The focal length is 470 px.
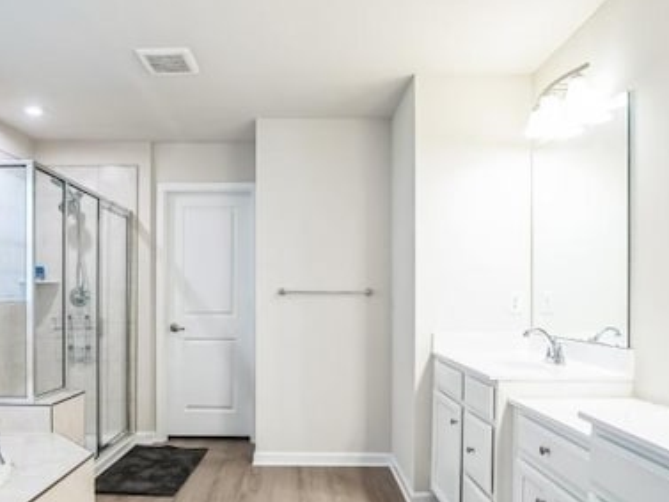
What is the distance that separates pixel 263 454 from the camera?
314cm

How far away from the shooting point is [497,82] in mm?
2860

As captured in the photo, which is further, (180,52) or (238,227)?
(238,227)

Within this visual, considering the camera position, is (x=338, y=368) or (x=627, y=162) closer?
(x=627, y=162)

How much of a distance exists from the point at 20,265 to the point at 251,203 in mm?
1831

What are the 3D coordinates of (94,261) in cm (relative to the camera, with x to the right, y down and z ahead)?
(-173, 8, 322)

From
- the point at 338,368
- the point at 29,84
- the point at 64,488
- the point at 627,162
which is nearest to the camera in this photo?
the point at 64,488

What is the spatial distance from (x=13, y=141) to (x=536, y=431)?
3.79 metres

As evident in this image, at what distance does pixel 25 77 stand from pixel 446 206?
2.48m

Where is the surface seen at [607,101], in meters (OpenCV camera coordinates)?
(1.14, -0.62, 2.21)

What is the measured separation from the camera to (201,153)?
3824 mm

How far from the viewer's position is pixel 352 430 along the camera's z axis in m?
3.25

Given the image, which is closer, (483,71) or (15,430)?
(15,430)

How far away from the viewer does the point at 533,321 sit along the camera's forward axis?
2717 mm

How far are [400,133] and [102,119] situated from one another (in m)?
2.06

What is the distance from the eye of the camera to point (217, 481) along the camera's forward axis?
2834mm

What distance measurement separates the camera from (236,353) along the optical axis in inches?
148

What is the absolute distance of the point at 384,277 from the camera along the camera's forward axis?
339cm

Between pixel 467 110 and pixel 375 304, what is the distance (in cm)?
136

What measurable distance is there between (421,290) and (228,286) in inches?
68.4

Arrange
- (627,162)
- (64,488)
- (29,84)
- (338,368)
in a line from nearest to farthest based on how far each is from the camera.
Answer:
(64,488)
(627,162)
(29,84)
(338,368)

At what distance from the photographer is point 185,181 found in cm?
379

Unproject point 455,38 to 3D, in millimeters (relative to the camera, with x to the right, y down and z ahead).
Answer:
(558, -1012, 2440)
